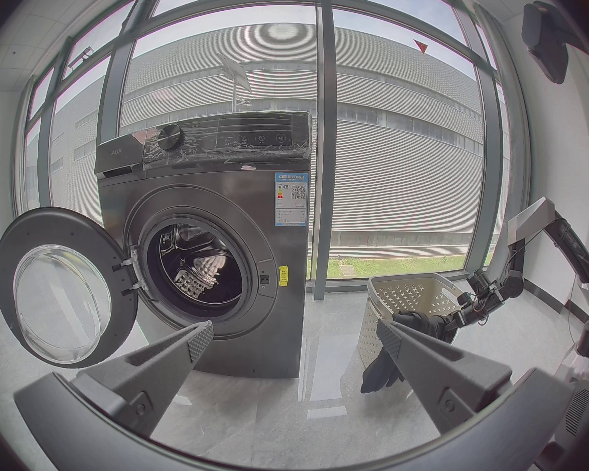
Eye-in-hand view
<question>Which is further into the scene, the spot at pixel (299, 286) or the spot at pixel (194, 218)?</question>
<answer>The spot at pixel (299, 286)</answer>
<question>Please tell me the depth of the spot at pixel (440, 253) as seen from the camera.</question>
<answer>About 1185 millimeters</answer>
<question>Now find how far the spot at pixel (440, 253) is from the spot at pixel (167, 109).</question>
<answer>About 2237 millimeters</answer>
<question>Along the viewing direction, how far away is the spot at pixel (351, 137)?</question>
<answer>About 876 millimeters</answer>
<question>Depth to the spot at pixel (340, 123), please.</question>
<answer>About 849 millimeters</answer>
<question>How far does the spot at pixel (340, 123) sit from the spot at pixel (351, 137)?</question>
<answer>About 99 millimeters</answer>
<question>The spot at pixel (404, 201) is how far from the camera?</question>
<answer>About 1017 millimeters</answer>
